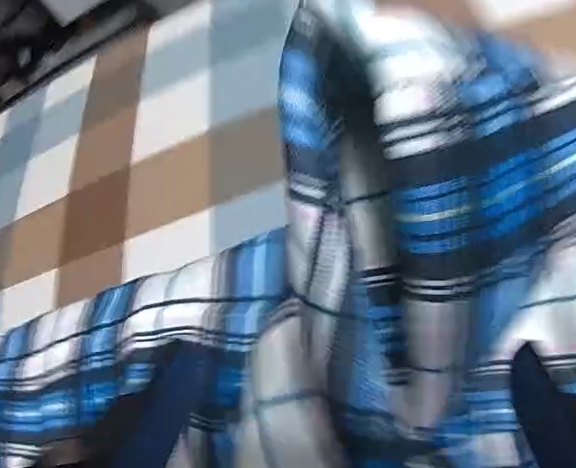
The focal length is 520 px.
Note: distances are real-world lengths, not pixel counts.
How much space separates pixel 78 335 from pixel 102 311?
0.022m

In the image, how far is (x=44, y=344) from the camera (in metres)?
0.290

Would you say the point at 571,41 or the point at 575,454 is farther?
the point at 571,41

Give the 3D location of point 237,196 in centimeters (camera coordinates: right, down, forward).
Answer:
(-2.8, -2.0, 28.8)

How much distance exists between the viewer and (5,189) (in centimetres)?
40.4

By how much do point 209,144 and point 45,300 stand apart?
148 millimetres

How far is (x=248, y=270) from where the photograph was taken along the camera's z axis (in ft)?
0.839

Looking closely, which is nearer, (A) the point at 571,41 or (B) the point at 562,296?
(B) the point at 562,296

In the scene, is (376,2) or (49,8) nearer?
(376,2)

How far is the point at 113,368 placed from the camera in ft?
0.847

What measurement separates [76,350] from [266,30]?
0.812ft

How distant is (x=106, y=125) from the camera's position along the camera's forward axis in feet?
1.247

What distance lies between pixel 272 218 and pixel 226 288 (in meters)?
0.044

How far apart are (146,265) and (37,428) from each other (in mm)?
118

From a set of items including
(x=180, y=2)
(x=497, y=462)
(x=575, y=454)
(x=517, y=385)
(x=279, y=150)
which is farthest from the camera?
(x=180, y=2)

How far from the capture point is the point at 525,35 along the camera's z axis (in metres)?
0.263

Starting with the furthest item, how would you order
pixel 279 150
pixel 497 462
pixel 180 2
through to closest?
pixel 180 2 → pixel 279 150 → pixel 497 462

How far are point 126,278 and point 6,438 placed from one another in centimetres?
13.1

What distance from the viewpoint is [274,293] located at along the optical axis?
0.241 m

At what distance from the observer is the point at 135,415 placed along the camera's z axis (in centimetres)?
8.7

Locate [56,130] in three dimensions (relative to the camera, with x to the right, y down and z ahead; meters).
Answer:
(-0.200, -0.085, 0.411)

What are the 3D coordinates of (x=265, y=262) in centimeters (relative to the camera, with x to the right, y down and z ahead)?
(-1.1, 1.4, 25.4)

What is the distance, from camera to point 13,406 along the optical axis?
0.278 m
